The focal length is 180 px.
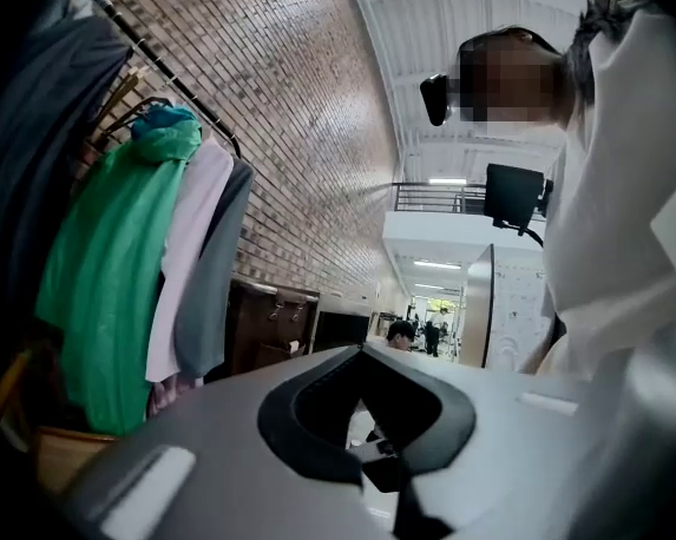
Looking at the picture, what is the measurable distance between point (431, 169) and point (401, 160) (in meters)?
1.071

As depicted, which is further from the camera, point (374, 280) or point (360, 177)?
point (374, 280)

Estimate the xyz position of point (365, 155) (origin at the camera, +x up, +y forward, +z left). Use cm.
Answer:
(158.8, 215.1, -35.2)

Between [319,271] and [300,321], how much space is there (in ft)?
2.998

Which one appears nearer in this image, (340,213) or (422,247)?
(340,213)

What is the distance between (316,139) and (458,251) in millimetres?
3240

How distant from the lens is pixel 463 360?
1.581 meters

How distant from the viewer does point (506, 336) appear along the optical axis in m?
1.495

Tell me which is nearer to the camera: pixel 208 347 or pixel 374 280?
pixel 208 347

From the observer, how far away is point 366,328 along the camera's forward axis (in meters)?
1.370

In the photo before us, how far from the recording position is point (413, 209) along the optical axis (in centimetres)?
349.7

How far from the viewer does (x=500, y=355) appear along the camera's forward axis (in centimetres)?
146.5

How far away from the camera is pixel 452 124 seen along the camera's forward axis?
118.24 inches

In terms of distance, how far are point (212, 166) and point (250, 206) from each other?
22.70 inches

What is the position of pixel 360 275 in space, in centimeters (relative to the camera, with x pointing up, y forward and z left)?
(-7.9, 255.8, -32.3)

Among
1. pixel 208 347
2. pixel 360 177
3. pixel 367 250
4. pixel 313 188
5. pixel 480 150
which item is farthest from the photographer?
pixel 480 150

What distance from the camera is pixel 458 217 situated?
109.58 inches

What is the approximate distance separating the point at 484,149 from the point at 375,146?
347.2cm

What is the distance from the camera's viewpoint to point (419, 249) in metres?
3.479

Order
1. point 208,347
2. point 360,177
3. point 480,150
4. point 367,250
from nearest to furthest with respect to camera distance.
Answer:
point 208,347 → point 360,177 → point 367,250 → point 480,150

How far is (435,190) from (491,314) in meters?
3.200

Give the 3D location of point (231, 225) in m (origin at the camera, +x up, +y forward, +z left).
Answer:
(0.099, 0.375, 0.246)

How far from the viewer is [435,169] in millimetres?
4396
